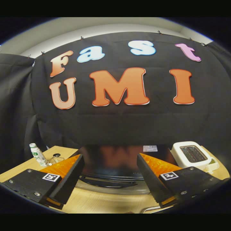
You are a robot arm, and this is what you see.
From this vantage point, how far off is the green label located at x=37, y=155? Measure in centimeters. 48.8 centimeters.
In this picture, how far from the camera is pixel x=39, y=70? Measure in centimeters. 81.2 centimeters.
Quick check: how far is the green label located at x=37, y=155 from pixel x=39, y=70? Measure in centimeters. 96.5 centimeters.
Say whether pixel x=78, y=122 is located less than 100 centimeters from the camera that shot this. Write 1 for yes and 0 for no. 1
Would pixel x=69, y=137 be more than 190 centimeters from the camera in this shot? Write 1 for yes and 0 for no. 0
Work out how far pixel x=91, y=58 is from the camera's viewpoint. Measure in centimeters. 68.5 centimeters.
